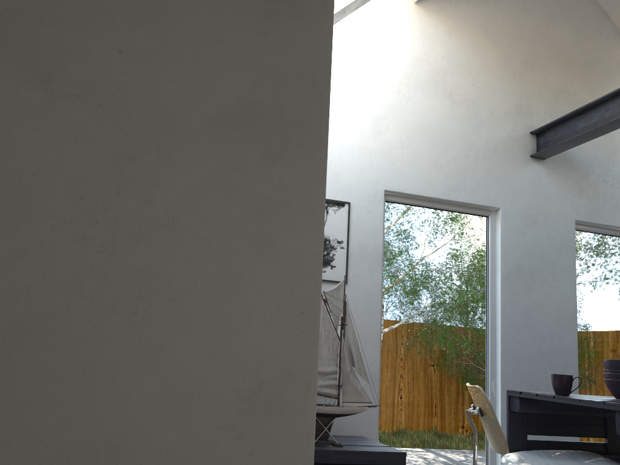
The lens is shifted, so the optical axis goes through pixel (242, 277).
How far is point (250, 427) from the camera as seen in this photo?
1586 millimetres

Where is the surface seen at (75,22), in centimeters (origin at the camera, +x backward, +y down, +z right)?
(-160, -77, -50)

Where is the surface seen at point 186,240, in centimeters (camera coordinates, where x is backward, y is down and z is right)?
(-160, -11, -18)

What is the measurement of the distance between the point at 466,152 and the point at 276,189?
115 inches

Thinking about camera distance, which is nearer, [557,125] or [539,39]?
[557,125]

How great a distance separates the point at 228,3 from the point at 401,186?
8.07 ft

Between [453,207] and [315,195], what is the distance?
268cm

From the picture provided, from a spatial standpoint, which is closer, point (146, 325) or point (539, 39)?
point (146, 325)

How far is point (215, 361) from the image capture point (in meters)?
1.58

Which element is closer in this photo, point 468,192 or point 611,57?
point 468,192

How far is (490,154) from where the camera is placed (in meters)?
4.09

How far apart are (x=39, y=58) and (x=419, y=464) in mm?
3462

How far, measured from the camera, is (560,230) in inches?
164

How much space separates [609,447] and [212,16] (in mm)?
3241

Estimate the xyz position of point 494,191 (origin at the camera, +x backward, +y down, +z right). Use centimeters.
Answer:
(-406, -66, 193)

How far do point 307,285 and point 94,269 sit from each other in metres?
0.65

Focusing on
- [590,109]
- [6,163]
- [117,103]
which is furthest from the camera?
[590,109]

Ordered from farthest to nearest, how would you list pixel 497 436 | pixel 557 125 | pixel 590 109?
pixel 557 125, pixel 590 109, pixel 497 436

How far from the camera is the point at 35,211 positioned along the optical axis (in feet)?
4.95

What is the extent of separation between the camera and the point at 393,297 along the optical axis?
3849 mm

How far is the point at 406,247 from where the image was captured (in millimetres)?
3923

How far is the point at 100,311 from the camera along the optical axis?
59.8 inches

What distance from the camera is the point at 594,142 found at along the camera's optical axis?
4.36 m
